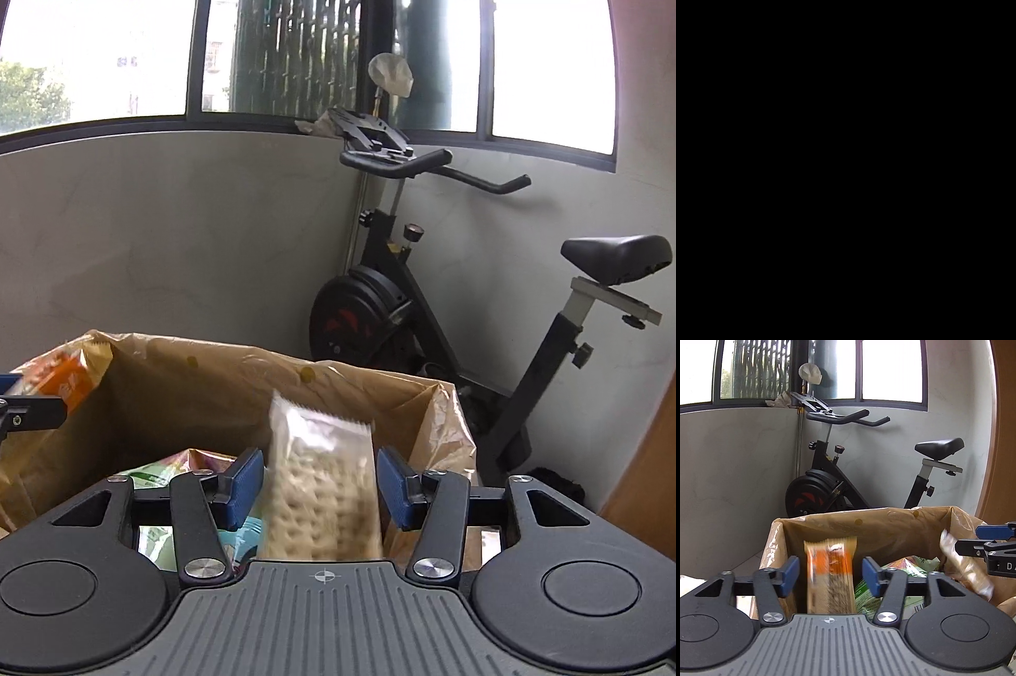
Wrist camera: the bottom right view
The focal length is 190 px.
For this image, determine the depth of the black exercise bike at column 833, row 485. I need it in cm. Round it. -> around 98 cm
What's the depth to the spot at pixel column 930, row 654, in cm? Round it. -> around 4 cm
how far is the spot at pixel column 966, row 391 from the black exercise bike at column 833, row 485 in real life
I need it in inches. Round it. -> around 35 in
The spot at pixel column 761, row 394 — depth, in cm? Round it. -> around 103 cm
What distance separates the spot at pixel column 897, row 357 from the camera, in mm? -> around 928 mm
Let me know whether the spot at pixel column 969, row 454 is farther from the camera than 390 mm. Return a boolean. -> true
